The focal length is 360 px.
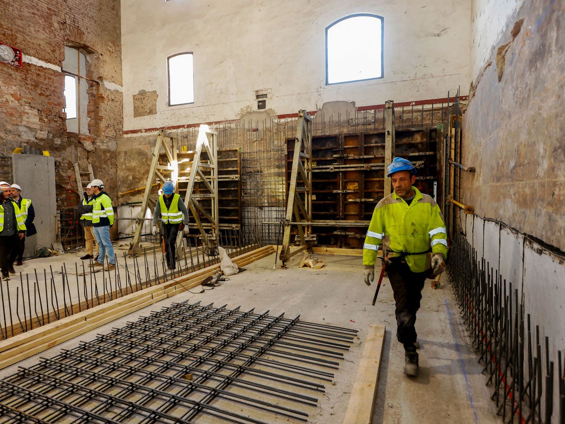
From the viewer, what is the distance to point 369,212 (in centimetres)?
903

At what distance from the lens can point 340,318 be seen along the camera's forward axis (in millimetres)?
4256

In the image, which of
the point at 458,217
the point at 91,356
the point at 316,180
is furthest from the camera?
the point at 316,180

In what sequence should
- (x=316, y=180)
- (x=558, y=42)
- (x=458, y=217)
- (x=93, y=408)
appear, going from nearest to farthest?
(x=558, y=42) < (x=93, y=408) < (x=458, y=217) < (x=316, y=180)

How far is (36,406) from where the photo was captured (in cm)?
248

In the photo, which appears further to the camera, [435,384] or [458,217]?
[458,217]

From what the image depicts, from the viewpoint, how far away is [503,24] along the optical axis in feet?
13.2

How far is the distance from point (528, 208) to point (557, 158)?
59 cm

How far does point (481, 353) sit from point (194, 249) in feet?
24.6

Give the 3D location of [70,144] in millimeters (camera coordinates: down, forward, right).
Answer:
(-1994, 10488, -6226)

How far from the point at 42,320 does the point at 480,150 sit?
5631 mm

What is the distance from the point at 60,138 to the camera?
10.1 metres

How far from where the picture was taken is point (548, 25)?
89.5 inches

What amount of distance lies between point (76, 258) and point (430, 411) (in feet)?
27.3

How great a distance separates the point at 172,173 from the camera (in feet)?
29.0

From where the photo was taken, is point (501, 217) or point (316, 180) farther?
point (316, 180)

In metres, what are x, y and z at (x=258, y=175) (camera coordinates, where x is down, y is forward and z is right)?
(-1.06, 10.28, -0.68)

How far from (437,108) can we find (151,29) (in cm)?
914

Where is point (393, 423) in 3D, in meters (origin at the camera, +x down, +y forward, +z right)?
(1.37, 2.33, 0.72)

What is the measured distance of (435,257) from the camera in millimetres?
2811

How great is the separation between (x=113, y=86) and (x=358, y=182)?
862 cm

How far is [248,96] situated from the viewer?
10.3 meters
